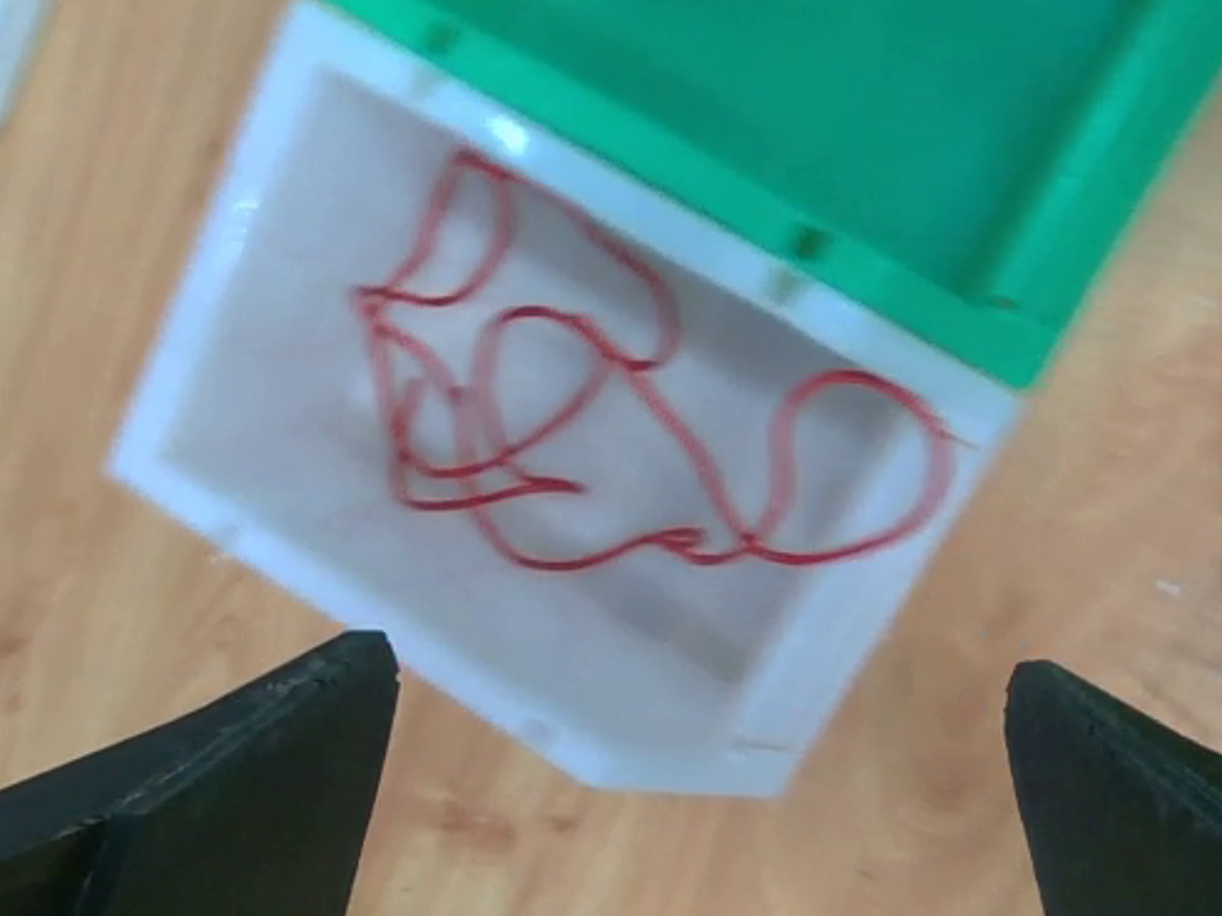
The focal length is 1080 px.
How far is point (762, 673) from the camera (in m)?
0.26
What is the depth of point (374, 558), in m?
0.27
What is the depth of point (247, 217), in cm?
24.1
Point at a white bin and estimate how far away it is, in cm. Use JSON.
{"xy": [663, 670], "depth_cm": 30.3}
